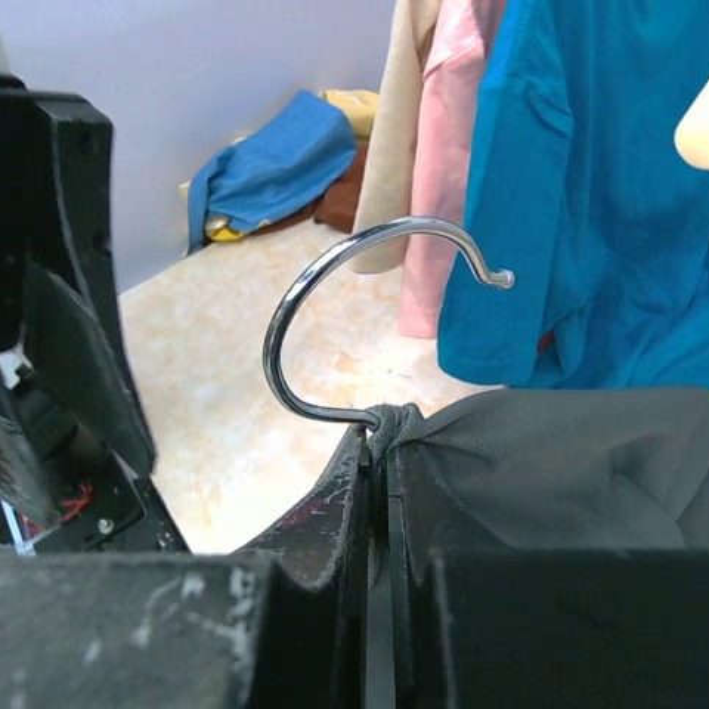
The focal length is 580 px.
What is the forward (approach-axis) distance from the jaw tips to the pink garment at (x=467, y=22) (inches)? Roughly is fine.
10 inches
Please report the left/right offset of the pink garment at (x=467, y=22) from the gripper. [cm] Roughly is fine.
right: 4 centimetres
